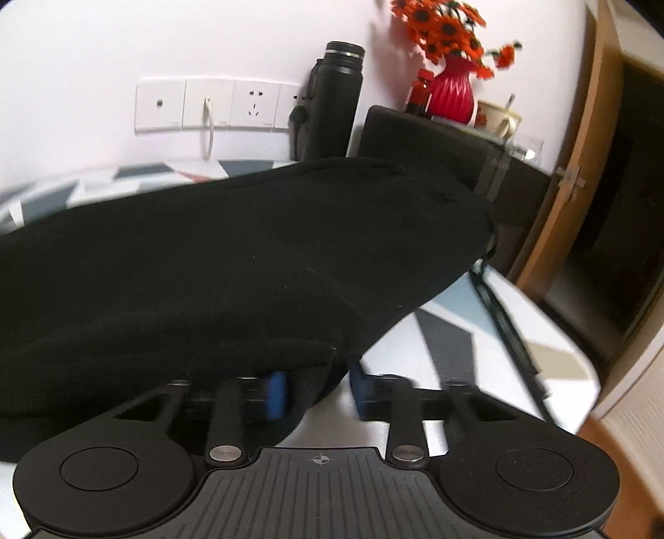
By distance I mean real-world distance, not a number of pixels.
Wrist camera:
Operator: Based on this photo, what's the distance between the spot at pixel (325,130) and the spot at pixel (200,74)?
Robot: 242mm
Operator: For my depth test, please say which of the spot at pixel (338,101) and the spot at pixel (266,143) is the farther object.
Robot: the spot at pixel (266,143)
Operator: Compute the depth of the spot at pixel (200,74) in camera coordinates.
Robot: 408mm
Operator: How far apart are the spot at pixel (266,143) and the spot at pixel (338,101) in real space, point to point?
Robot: 157mm
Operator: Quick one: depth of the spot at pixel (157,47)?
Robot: 345mm
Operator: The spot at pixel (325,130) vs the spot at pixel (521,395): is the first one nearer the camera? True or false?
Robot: false
